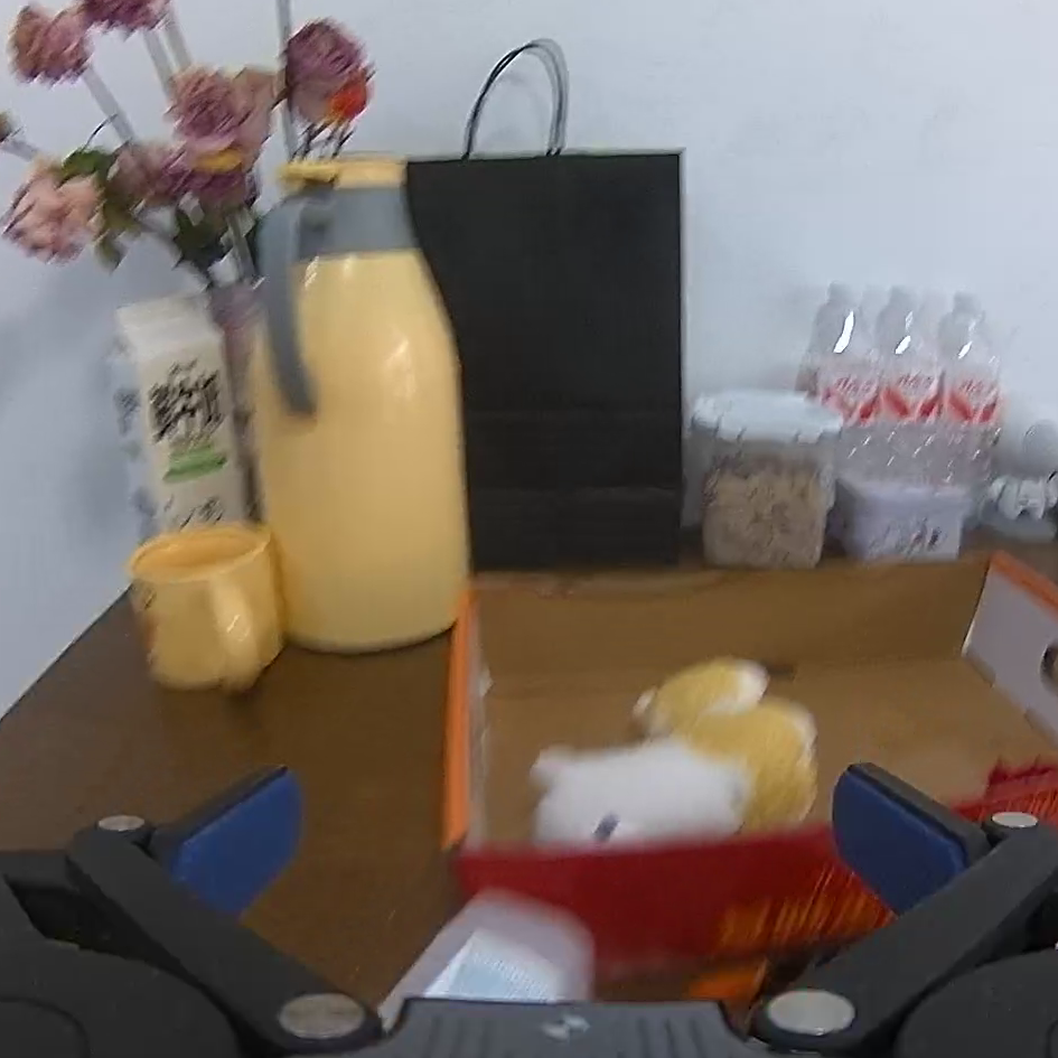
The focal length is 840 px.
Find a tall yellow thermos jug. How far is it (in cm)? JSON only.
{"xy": [353, 381], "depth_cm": 48.3}
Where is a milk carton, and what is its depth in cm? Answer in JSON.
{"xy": [172, 385], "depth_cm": 55.2}
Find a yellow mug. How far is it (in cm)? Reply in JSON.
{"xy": [204, 588], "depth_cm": 46.0}
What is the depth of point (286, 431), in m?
0.490
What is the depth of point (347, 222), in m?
0.471
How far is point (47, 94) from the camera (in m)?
0.613
